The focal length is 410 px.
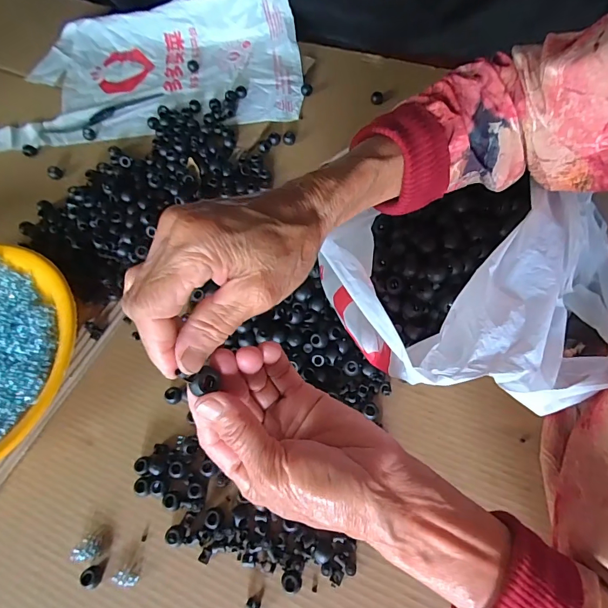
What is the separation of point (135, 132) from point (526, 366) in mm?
540

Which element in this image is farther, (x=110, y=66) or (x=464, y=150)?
(x=110, y=66)

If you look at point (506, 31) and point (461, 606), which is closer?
point (461, 606)

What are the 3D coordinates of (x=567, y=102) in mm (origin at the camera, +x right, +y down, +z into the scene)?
(165, -126, 253)

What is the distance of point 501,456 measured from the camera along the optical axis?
0.336 meters

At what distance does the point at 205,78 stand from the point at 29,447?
50.8cm

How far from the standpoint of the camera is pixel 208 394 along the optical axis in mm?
202

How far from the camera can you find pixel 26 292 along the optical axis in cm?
41.3

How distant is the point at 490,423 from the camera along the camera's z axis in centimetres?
34.5

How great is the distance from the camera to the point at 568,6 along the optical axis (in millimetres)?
446

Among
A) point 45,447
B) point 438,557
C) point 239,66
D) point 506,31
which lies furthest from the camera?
point 239,66

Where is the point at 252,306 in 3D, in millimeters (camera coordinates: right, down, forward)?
(-24, 1, 192)

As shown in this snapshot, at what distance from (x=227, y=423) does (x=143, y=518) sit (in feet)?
0.672

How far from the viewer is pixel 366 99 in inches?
21.85

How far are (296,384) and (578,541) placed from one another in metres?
0.196

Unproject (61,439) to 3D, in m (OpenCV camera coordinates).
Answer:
(-0.222, 0.124, 0.375)

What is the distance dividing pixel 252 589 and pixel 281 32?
677mm

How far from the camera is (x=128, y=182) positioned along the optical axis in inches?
19.26

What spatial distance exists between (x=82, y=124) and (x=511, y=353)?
23.41 inches

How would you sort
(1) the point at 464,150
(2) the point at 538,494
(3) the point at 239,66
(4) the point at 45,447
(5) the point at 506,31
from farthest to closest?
(3) the point at 239,66 > (5) the point at 506,31 > (4) the point at 45,447 > (2) the point at 538,494 > (1) the point at 464,150

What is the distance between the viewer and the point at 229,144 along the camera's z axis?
514 millimetres

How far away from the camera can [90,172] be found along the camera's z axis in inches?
19.65

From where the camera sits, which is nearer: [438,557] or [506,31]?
[438,557]
